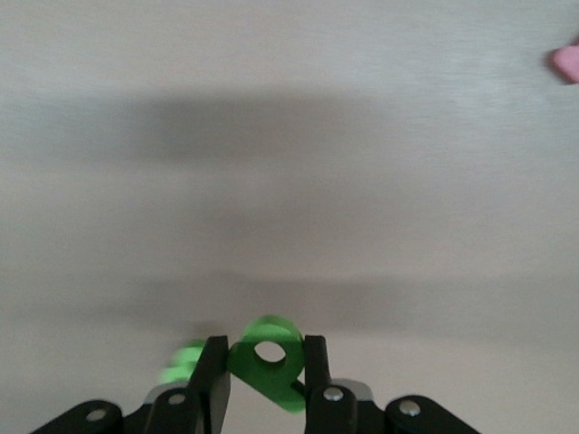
How far does the surface at (257, 359) sit from the surface at (284, 211)?
7.3 cm
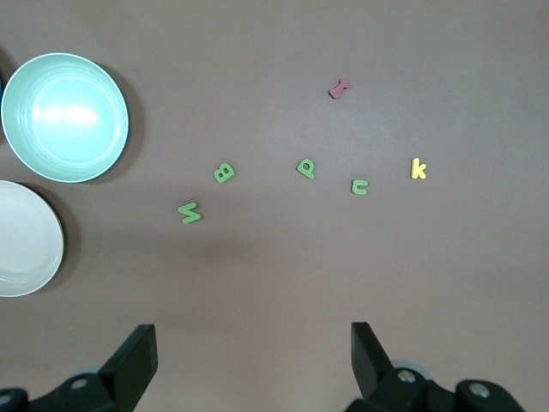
How far does the surface at (197, 90) sit from the surface at (462, 228)?
50.1 cm
